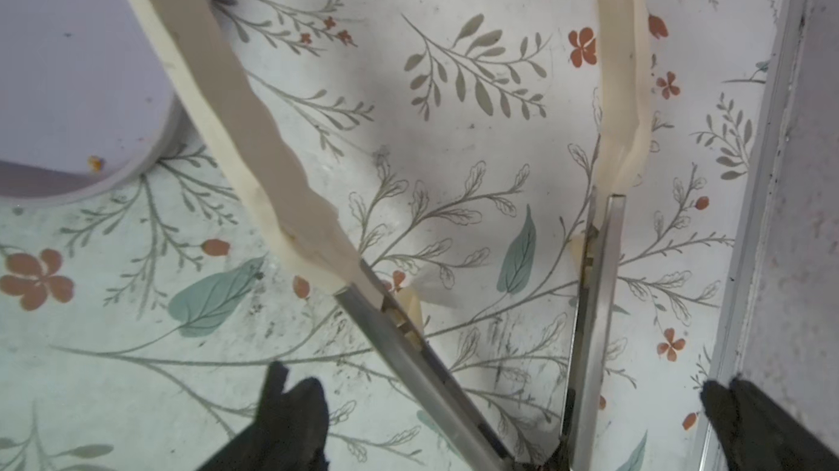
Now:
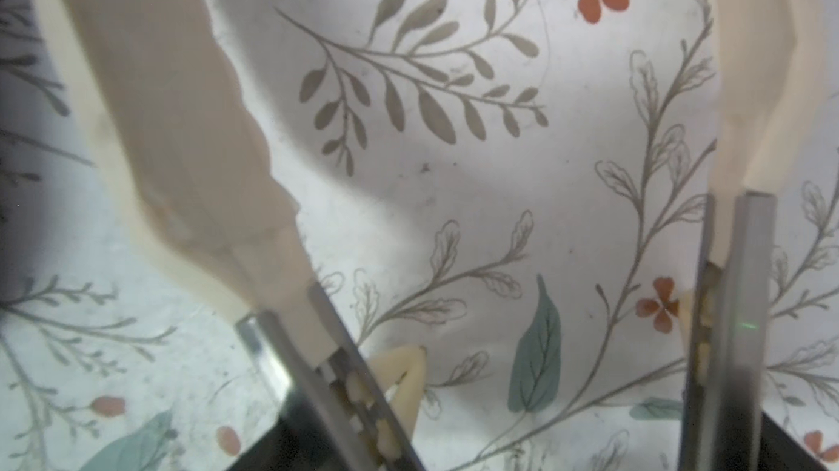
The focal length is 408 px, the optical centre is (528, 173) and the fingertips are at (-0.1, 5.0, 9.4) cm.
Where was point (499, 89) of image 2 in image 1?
[521, 90]
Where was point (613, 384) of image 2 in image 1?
[562, 281]
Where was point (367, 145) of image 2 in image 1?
[440, 105]
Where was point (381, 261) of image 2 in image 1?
[434, 178]
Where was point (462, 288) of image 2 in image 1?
[481, 204]
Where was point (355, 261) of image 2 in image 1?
[417, 175]
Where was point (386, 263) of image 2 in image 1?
[437, 180]
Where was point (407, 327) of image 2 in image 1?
[442, 224]
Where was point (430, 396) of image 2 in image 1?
[448, 272]
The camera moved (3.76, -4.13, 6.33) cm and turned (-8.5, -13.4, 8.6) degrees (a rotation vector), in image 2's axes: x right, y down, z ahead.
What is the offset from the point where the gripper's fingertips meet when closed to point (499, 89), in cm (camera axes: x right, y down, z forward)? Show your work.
Same point in image 1: (521, 90)
Lens distortion: small
With the camera's turn undone = (521, 90) rotated by (8.5, 13.4, -8.6) degrees = (601, 17)
Shift in x = 601 − 499 = 102 px
Pixels from centre = 601 − 528 = 73 px
Depth = (focal length × move right − pixels from centre × move ahead) ÷ shift = (408 × 3.76 − 73 × 6.33) ÷ 102 = (1534.08 − 462.09) ÷ 102 = 1071.99 ÷ 102 = 10.5 cm
Right of the camera ≈ -0.7 cm
Down from the camera ≈ -2.0 cm
From the fingertips = (right, down, depth) − fingertips = (-0.7, -2.0, 10.5) − (-0.1, 5.0, 9.4) = (-0.6, -7.0, 1.1) cm
Between the fingers? no
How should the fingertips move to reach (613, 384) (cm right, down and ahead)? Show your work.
Same point in image 1: (562, 281)
Lens distortion: small
With the camera's turn undone = (562, 281) rotated by (8.5, 13.4, -8.6) degrees = (671, 208)
Shift in y = 208 − 384 = -176 px
Pixels from centre = 208 − 173 = 35 px
Depth = (focal length × move down − pixels from centre × move ahead) ÷ shift = (408 × (-4.13) − 35 × 6.33) ÷ (-176) = (-1685.04 − 221.55) ÷ (-176) = -1906.59 ÷ (-176) = 10.8 cm
Right of the camera ≈ 2.3 cm
Down from the camera ≈ 5.3 cm
From the fingertips = (right, down, depth) − fingertips = (2.3, 5.3, 10.8) − (-0.1, 5.0, 9.4) = (2.4, 0.3, 1.4) cm
Between the fingers? maybe
